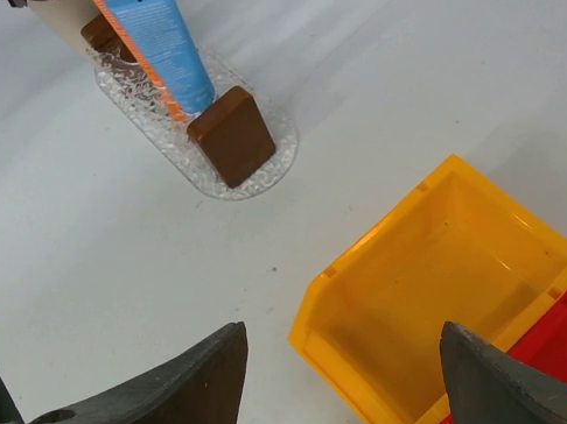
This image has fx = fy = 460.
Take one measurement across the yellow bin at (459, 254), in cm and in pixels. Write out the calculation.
Real size ≈ 18.1 cm
Opposite edges: (337, 391), (521, 206)
Size in the image = sqrt((521 - 337)^2 + (391 - 206)^2) = 261 px
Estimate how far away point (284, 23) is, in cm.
49.8
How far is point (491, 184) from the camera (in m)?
0.318
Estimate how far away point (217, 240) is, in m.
0.420
